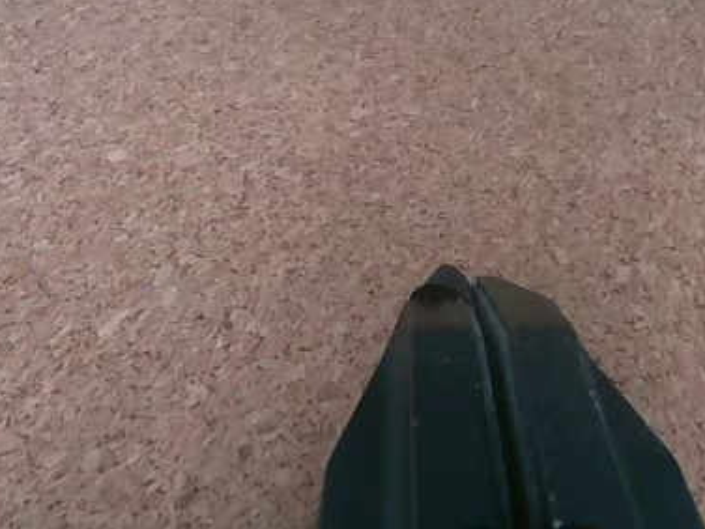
The point at [464, 165] is how far from the camera? Use a full sentence. The distance between the camera and the point at [464, 165] comes out to 12.6 cm.
The point at [485, 399] is how far from the camera? Use a full sentence. The distance between the camera and the point at [485, 399] comes out to 7.1 cm.
The point at [642, 195] is how far from the camera? Use a full sentence. The distance between the camera and the point at [642, 195] comes out to 11.9 cm.
The point at [621, 60] is how far from the camera? Use a full sentence. The distance between the camera and the point at [621, 60] comes out to 14.1 cm.
The point at [255, 384] is how far from the camera? Use a full sentence. The distance between the camera and the point at [255, 384] comes out to 10.3 cm.
The point at [636, 359] is how far from the camera? Use a full sentence. The distance between the camera and the point at [636, 359] comes out to 10.1 cm.
What's the spatial distance between the point at [255, 384] and the point at [464, 165]? Use a full sentence. The direct distance between the point at [255, 384] and the point at [464, 165] works out to 5.2 cm.
